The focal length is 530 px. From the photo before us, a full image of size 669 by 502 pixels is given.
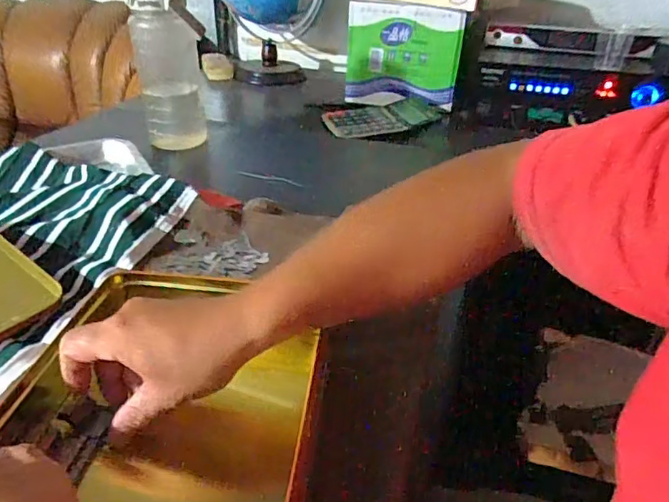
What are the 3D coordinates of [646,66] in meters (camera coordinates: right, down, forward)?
(0.574, -0.337, 1.013)

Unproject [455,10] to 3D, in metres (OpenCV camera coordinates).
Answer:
(0.231, -0.460, 1.052)

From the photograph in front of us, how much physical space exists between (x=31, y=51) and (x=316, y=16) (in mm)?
851

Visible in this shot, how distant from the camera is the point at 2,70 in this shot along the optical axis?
61.20 inches

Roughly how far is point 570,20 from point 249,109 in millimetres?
800

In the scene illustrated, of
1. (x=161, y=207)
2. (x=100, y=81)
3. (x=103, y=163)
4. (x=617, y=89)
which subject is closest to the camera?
(x=161, y=207)

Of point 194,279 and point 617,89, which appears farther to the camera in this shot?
point 617,89

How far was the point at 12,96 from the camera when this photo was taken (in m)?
1.581

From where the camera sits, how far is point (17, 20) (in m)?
1.507

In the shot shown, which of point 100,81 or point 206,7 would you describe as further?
point 206,7

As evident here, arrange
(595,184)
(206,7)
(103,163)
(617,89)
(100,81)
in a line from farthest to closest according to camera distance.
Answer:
(206,7)
(100,81)
(617,89)
(103,163)
(595,184)

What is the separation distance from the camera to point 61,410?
37.3 centimetres

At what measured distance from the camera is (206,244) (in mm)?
609

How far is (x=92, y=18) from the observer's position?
4.892 feet

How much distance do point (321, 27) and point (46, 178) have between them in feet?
2.869

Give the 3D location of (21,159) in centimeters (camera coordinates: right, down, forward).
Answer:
(-44.9, -13.0, 75.5)

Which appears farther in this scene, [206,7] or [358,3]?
[206,7]

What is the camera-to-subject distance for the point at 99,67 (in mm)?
1410

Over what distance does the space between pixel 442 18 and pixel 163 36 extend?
0.558m

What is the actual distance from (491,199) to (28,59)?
1.607 m

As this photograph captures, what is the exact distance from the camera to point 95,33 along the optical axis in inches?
59.22

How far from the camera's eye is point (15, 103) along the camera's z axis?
159.9 cm

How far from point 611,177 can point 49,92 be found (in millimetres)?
1679
